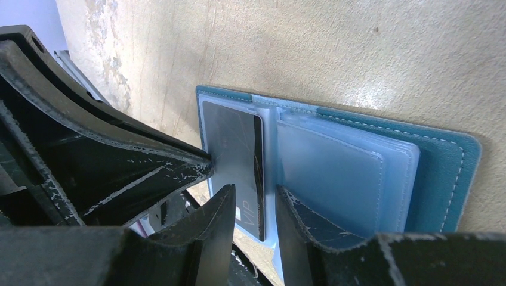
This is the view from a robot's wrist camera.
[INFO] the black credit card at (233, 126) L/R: Left
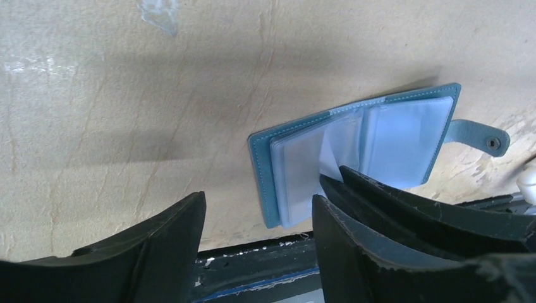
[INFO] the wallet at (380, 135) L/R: Right
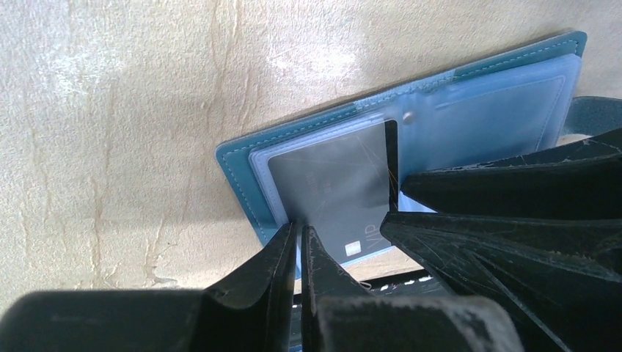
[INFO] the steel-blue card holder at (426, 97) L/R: Right
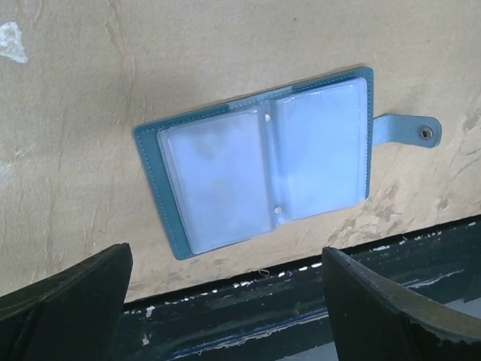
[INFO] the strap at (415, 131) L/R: Right
